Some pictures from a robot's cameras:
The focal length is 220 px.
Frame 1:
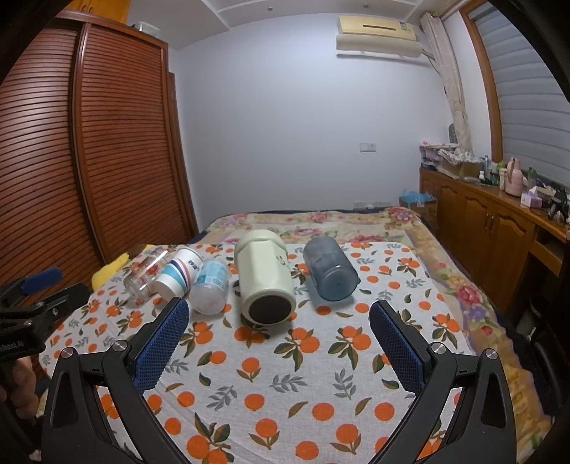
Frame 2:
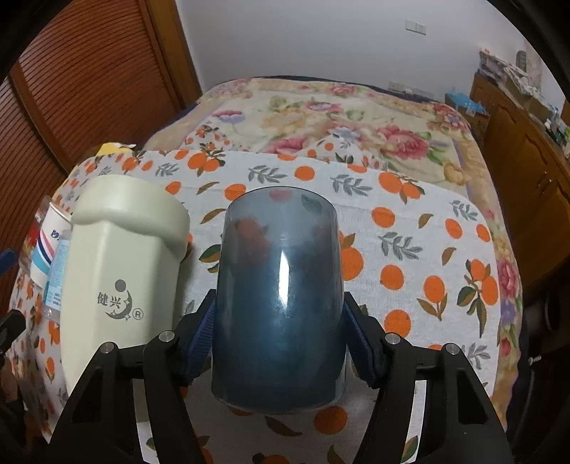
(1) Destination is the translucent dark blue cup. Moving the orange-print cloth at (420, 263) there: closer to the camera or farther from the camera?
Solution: closer
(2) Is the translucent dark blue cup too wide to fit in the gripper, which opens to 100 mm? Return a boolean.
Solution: False
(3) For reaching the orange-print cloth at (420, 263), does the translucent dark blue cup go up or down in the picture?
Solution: up
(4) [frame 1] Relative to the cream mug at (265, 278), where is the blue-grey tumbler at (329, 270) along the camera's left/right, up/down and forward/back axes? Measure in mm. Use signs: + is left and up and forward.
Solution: (-87, +6, +31)
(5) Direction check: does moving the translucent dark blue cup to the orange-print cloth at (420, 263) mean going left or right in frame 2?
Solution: right
